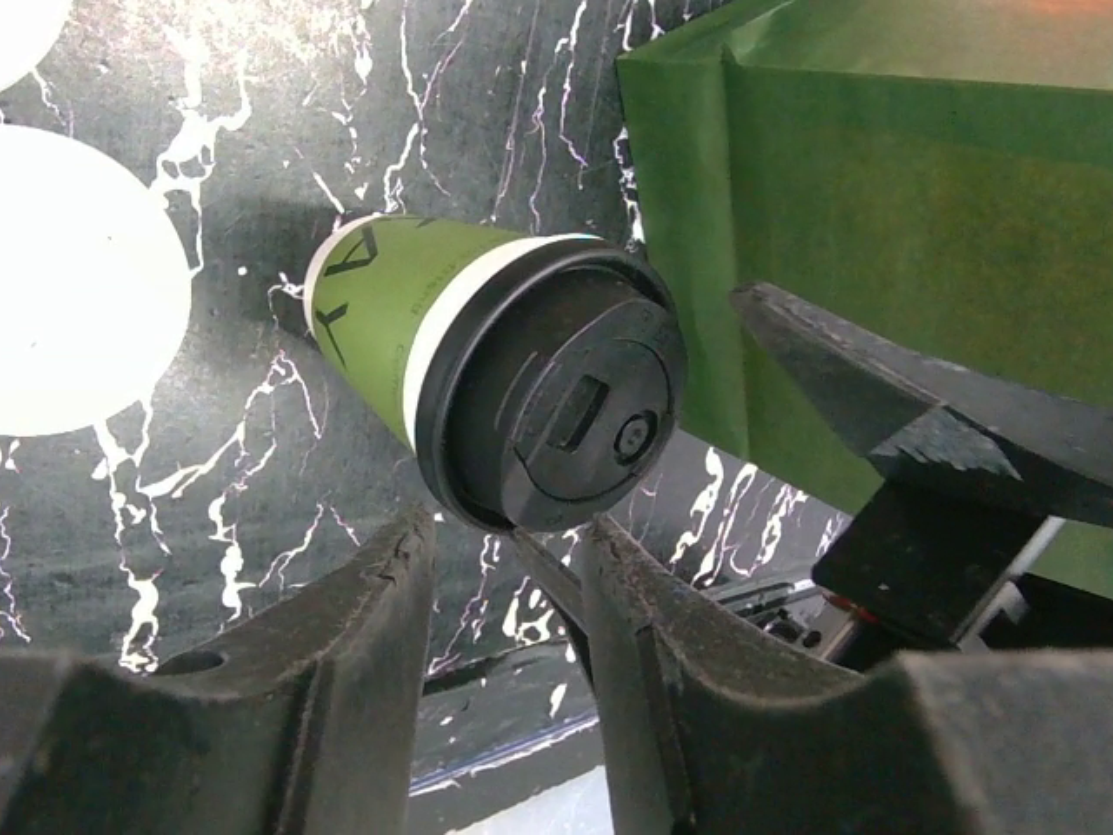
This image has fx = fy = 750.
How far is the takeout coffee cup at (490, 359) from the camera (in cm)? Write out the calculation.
True size: about 8.1 cm
Endpoints: (473, 523), (505, 231)
Size in the image = sqrt((505 - 473)^2 + (523 - 231)^2) = 294 px
Depth = focal length * true size / size in the image = 750 * 8.1 / 294 = 20.7 cm
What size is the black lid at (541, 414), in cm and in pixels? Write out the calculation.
True size: about 8.3 cm
Endpoints: (478, 523), (632, 260)
Size in the image = sqrt((632 - 478)^2 + (523 - 260)^2) = 305 px
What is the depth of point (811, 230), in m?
0.283
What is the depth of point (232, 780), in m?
0.050
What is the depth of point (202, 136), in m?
0.235
